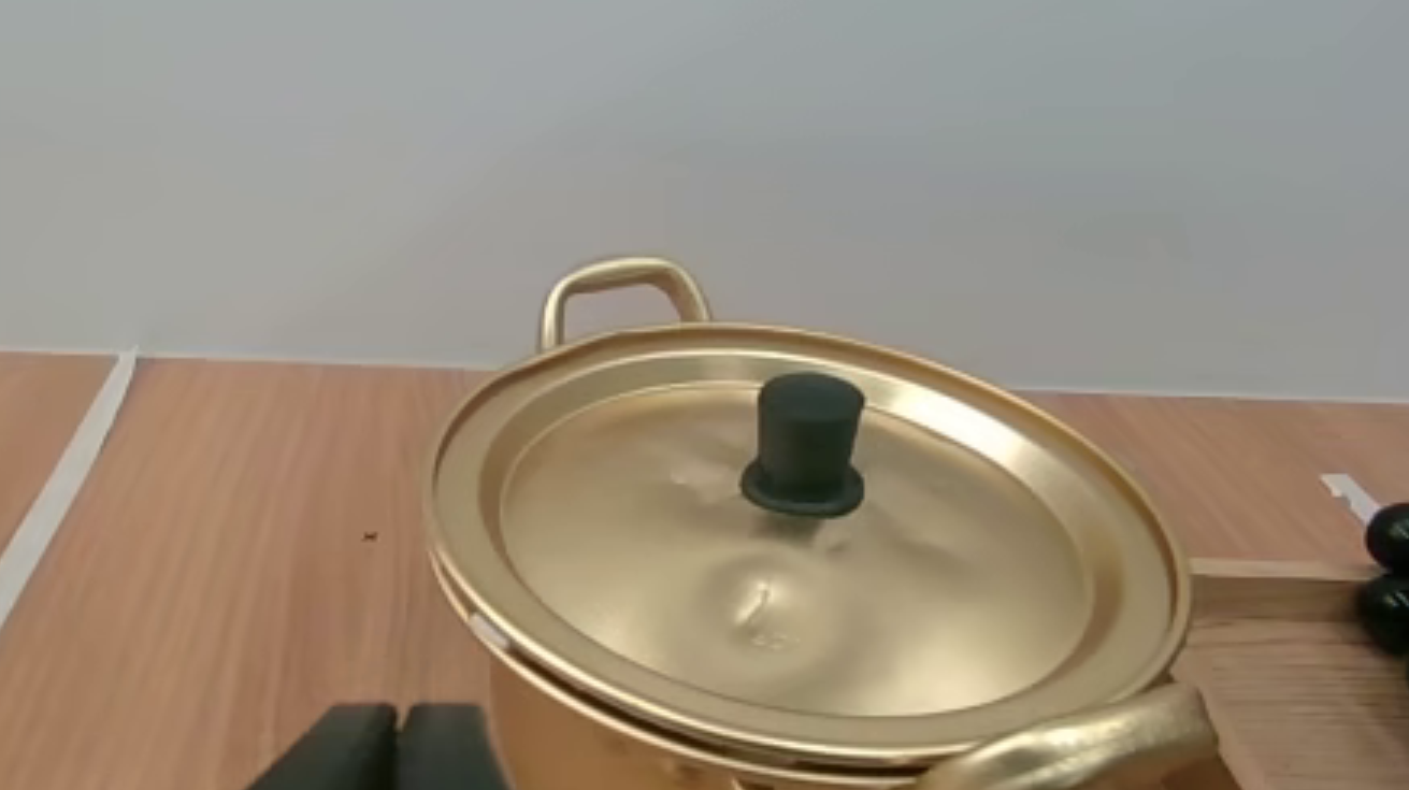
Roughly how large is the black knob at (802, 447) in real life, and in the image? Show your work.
Physical size ≈ 3.1 cm
Opposite edges: (802, 375), (802, 514)
Apparent size = 514 − 375 = 139 px
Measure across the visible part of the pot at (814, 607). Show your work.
Physical size ≈ 15.6 cm
Opposite edges: (428, 494), (1160, 774)
Apparent size = √((1160 − 428)² + (774 − 494)²) = 784 px
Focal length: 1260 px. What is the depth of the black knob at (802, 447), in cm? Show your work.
Depth = focal length × physical size ÷ apparent size = 1260 × 3.1 ÷ 139 = 28.1 cm
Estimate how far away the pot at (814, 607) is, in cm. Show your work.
Depth = focal length × physical size ÷ apparent size = 1260 × 15.6 ÷ 784 = 25.1 cm
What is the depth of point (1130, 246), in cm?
47.1
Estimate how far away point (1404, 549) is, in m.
0.344
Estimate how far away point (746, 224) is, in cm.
46.9
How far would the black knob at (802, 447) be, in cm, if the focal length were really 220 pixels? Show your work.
Depth = focal length × physical size ÷ apparent size = 220 × 3.1 ÷ 139 = 4.9 cm
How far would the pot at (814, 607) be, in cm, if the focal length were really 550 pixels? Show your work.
Depth = focal length × physical size ÷ apparent size = 550 × 15.6 ÷ 784 = 10.9 cm
